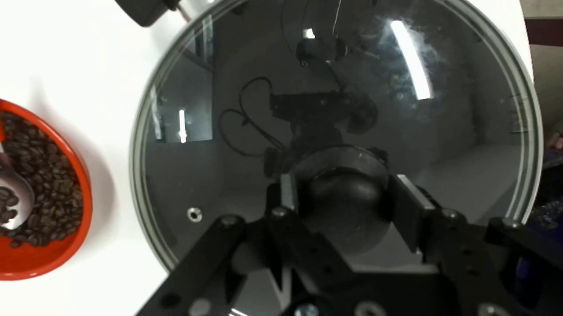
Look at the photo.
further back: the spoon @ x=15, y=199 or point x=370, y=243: The spoon @ x=15, y=199
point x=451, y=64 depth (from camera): 7in
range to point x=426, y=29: 7in
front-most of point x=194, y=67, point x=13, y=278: Point x=194, y=67
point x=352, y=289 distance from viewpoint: 3in
